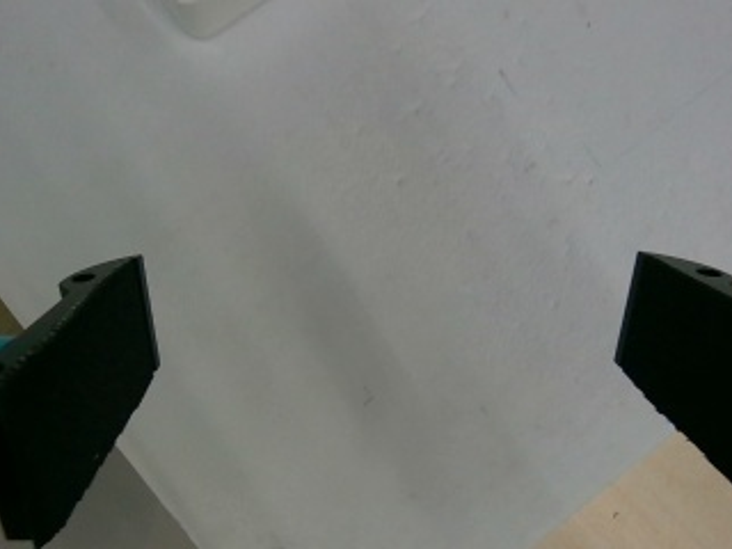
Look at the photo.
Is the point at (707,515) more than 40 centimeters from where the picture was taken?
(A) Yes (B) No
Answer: B
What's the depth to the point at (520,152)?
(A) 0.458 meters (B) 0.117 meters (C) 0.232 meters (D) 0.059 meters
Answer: C
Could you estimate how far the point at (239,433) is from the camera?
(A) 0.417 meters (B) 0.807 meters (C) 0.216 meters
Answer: C
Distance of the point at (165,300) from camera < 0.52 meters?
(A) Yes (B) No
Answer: A
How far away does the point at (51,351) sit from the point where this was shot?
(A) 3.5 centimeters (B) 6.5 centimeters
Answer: B
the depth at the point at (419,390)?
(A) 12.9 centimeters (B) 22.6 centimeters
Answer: B
